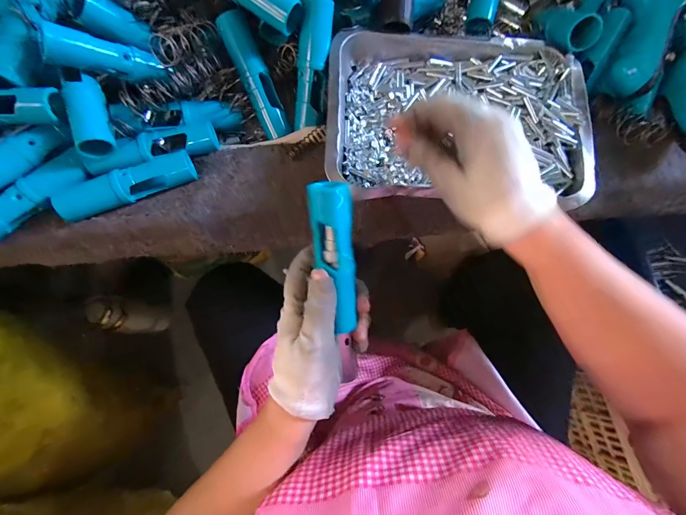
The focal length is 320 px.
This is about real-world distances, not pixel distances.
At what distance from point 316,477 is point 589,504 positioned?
170 mm

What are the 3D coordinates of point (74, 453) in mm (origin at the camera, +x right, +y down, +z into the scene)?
(-491, 358, 592)

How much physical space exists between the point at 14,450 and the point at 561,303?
0.749 metres

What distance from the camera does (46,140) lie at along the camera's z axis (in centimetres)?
29.7

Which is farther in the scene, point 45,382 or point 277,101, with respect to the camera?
point 45,382

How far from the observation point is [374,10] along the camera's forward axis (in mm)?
356

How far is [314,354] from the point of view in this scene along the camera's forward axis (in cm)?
22.8

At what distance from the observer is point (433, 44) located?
0.340 m

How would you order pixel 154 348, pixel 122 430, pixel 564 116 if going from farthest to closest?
pixel 154 348, pixel 122 430, pixel 564 116

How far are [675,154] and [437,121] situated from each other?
1.016ft

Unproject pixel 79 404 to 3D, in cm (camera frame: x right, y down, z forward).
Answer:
(-49.8, 27.8, 61.1)

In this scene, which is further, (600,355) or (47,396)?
(47,396)

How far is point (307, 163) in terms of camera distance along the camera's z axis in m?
0.329

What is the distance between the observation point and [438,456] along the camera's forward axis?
0.232m

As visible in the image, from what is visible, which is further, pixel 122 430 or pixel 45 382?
pixel 122 430

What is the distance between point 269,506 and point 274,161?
11.26 inches

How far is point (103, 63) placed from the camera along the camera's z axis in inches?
11.32

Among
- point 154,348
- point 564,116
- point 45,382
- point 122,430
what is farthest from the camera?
point 154,348

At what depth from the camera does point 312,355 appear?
0.750ft

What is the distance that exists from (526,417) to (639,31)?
45.1 cm

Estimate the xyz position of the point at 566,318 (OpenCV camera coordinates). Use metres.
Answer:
(0.176, 0.048, 0.255)

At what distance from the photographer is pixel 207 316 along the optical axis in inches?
18.41

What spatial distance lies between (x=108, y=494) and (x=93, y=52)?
772mm
